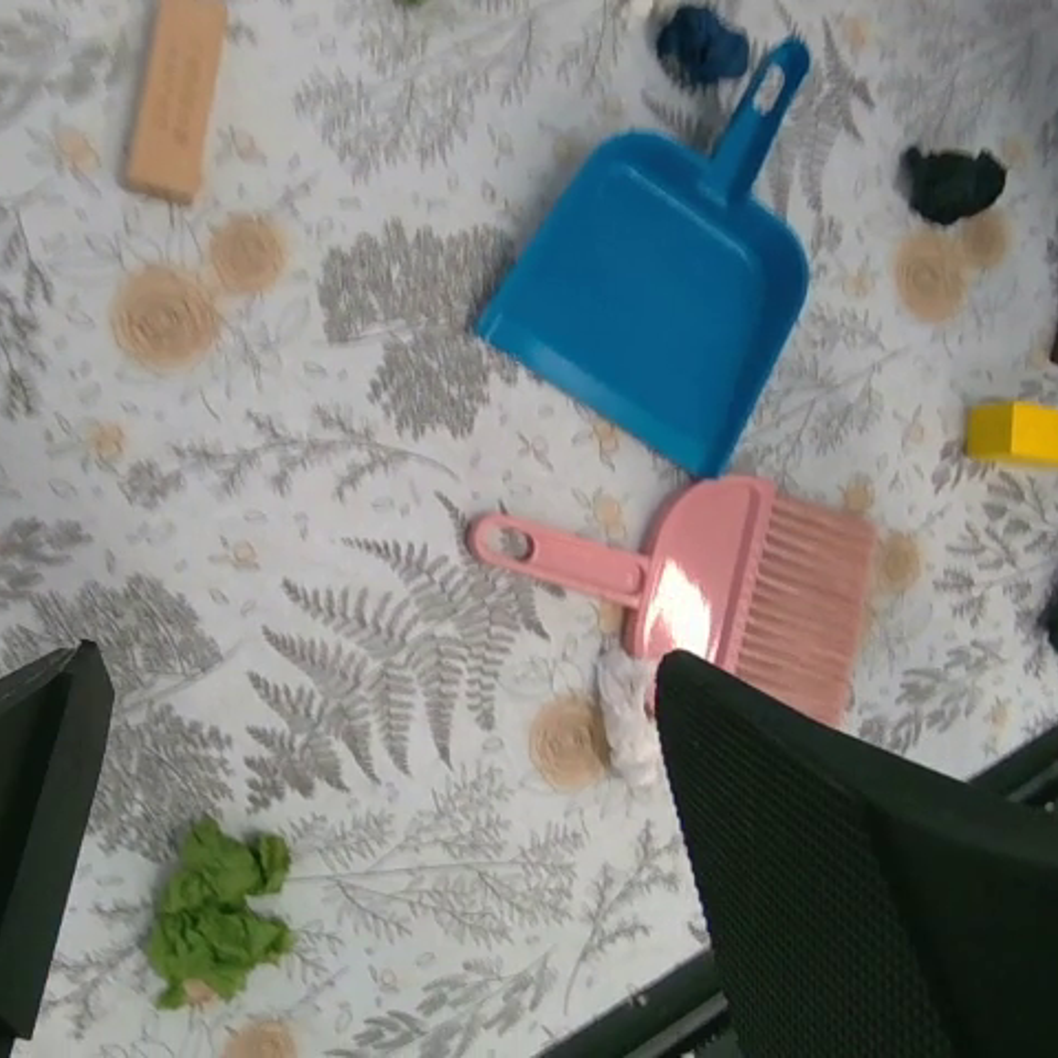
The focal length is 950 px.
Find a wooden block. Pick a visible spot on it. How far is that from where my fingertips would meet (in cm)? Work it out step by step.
Where the fingertips would meet: pixel (376, 658), depth ≈ 14.9 cm
Wooden block: pixel (175, 91), depth ≈ 34.8 cm
Forward = object depth - fingertip depth = 34.8 - 14.9 = 19.9 cm
Right of the fingertips ≈ -7.7 cm
Down from the fingertips ≈ -18.4 cm
Total distance = sqrt(forward^2 + right^2 + down^2) = sqrt(19.9^2 + (-7.7)^2 + (-18.4)^2) = 28.2 cm
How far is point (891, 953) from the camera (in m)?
0.08
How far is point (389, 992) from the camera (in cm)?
37.7
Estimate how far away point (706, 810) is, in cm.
12.4
